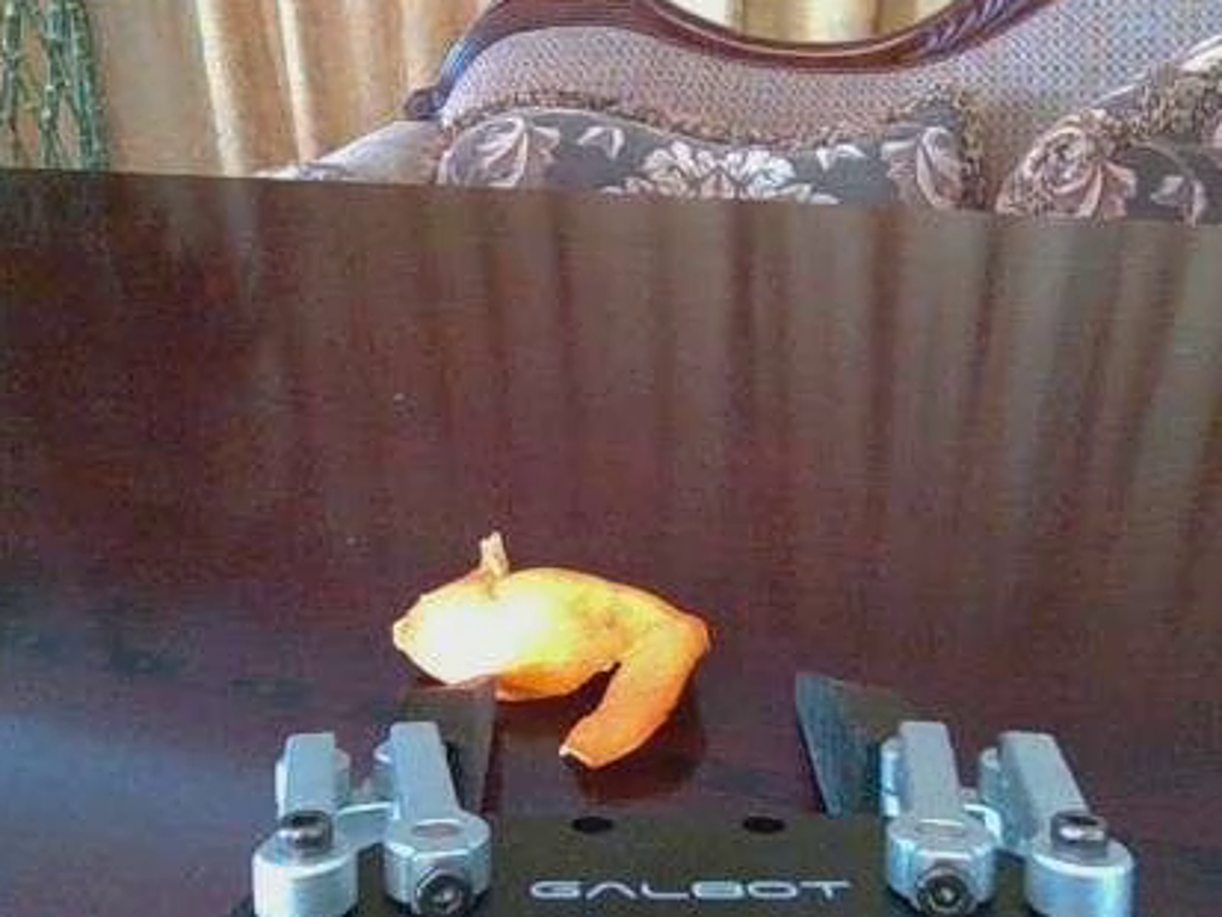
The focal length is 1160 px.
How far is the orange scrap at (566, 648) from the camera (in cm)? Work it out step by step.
Real span ≈ 5.1 cm
Edges: (454, 581), (672, 712)
Apparent span = √((672 - 454)² + (712 - 581)²) = 254 px
Distance from the camera = focal length × real span / apparent span = 1160 × 5.1 / 254 = 23.3 cm
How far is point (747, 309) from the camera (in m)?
0.41
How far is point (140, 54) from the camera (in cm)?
247.9
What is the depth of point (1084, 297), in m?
0.41
